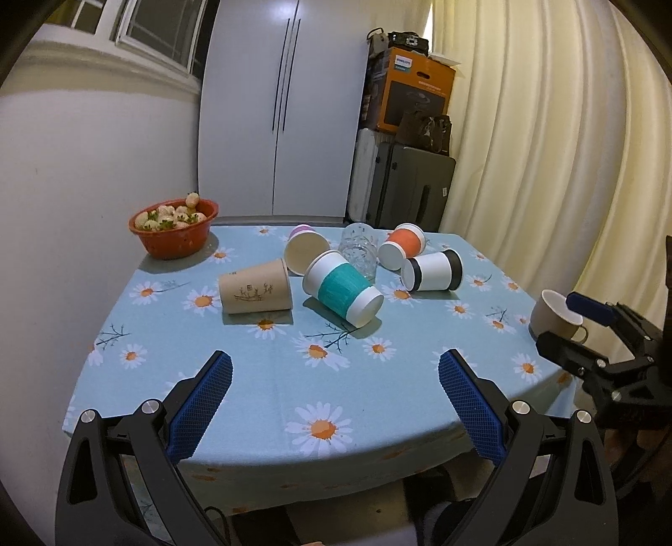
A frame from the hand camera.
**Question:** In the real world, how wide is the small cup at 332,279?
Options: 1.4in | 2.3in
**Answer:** 2.3in

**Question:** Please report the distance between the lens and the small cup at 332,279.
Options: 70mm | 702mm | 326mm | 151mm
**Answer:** 326mm

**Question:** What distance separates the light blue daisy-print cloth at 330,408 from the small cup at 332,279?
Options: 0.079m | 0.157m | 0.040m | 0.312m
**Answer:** 0.157m

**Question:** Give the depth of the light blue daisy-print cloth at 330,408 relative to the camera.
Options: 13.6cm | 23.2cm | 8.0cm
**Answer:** 23.2cm

